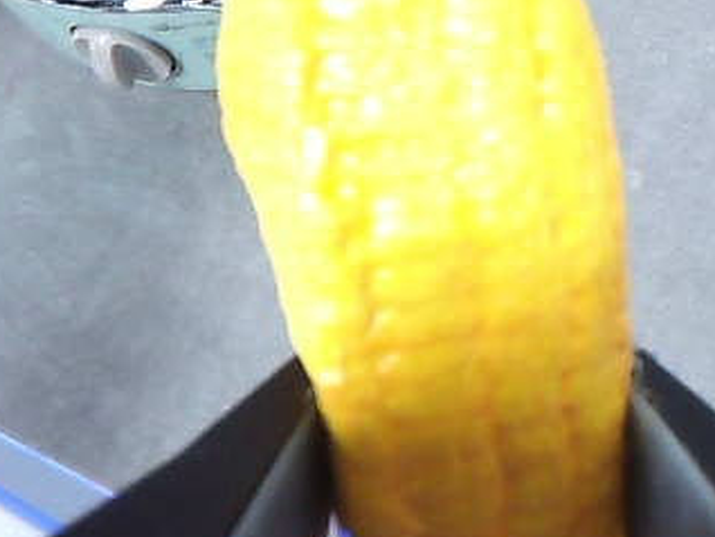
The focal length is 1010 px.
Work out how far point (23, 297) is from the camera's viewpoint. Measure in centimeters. 50.7 centimeters
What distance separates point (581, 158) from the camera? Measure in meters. 0.099 meters
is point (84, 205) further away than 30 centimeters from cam yes
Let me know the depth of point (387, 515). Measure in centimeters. 10.9 centimeters
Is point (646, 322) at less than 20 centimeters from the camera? no
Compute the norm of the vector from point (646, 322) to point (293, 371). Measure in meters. 0.325 meters
